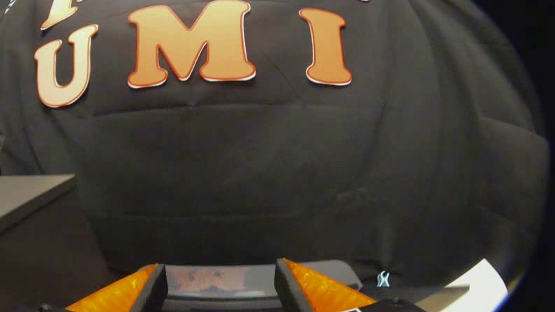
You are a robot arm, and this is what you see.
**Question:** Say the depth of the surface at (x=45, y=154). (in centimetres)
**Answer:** 49.1 cm or so.

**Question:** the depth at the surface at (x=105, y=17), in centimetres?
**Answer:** About 43.7 cm from the camera.

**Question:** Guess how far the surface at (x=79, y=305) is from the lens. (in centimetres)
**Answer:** 4.8 cm, roughly.

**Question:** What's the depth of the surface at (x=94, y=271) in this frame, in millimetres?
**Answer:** 197 mm.

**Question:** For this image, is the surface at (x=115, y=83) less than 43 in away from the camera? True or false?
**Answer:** true

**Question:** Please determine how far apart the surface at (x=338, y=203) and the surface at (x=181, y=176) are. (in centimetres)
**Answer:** ~55.7 cm

